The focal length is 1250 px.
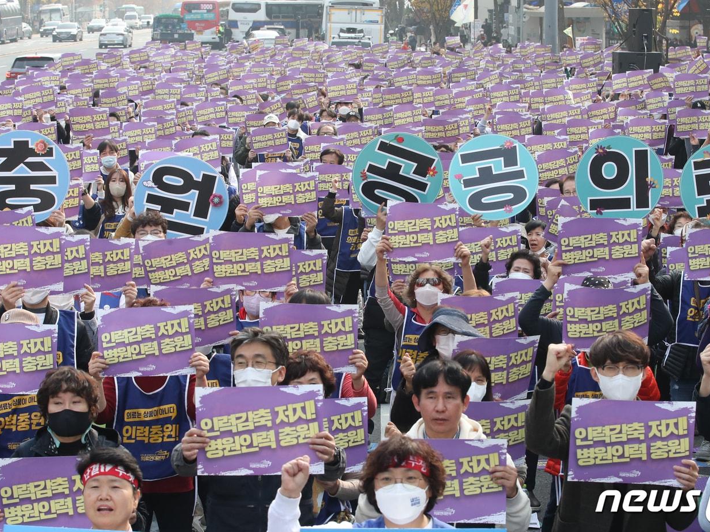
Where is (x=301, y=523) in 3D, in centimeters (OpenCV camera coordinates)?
(-22, 107, 523)

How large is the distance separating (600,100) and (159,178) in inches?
496

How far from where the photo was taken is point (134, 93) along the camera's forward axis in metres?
23.2

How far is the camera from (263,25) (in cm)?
6059

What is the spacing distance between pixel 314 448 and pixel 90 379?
1291 mm

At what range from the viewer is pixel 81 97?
22.1m

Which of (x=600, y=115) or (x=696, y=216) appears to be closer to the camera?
(x=696, y=216)

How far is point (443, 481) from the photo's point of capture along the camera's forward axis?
178 inches

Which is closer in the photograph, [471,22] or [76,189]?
[76,189]

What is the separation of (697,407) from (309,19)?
2263 inches

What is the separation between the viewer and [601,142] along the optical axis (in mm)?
9568

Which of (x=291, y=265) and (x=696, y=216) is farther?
(x=696, y=216)

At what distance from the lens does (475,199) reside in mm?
9683

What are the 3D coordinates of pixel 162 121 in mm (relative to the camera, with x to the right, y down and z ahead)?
(-2527, -1897, 16498)

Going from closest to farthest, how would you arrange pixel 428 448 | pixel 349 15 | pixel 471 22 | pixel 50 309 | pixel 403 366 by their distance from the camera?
pixel 428 448
pixel 403 366
pixel 50 309
pixel 349 15
pixel 471 22

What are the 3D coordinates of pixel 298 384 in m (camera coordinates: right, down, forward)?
(-0.24, 0.51, 5.40)

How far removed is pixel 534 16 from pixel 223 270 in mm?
50937

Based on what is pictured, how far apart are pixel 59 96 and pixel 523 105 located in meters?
8.09

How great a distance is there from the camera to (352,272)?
34.9 feet

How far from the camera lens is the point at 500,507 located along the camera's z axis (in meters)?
4.93

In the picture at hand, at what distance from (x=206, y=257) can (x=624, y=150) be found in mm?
3432

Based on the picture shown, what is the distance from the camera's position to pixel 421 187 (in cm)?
1001

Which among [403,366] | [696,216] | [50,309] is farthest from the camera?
[696,216]
